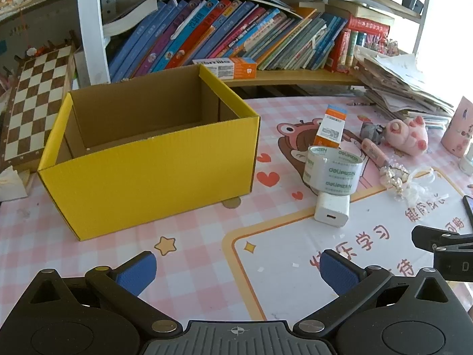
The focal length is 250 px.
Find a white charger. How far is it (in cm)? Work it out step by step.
Pixel: (333, 209)
Opposite edges: (330, 225), (334, 195)
Span in pixels = √((334 - 330)² + (225 - 195)²) = 30 px
Real span ≈ 3.9 cm
Depth = focal length × real span / span in pixels = 250 × 3.9 / 30 = 32.5 cm
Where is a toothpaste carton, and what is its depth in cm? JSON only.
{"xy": [332, 126], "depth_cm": 39.6}
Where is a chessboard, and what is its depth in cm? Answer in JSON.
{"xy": [38, 108], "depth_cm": 33.3}
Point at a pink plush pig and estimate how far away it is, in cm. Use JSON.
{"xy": [406, 136], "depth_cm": 42.5}
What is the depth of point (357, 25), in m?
0.593
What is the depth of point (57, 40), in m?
0.487
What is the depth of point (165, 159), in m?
0.242
